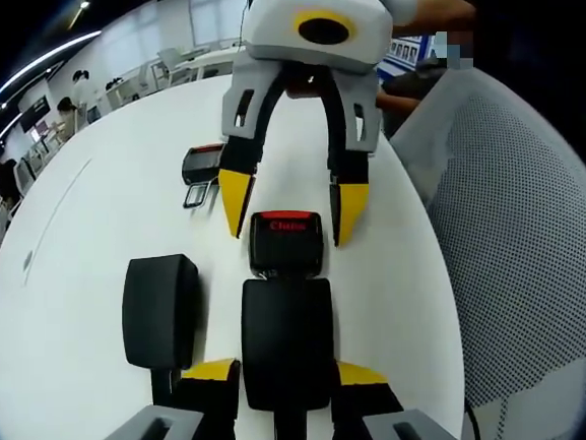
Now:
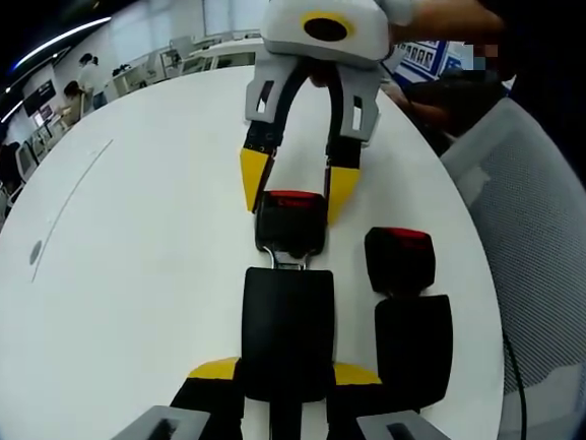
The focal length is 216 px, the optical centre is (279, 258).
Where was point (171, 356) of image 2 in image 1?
[100, 327]
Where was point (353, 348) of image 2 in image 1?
[232, 332]
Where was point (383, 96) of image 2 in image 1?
hidden
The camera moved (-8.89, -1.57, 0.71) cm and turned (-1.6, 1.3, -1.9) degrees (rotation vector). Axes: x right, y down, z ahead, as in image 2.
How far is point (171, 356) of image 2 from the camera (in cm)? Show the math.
In image 1: (100, 327)
Lens distortion: too large to triangulate
Depth ≈ 12.7 cm
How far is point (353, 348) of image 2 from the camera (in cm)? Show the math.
In image 1: (232, 332)
Lens distortion: too large to triangulate
Depth ≈ 13.4 cm
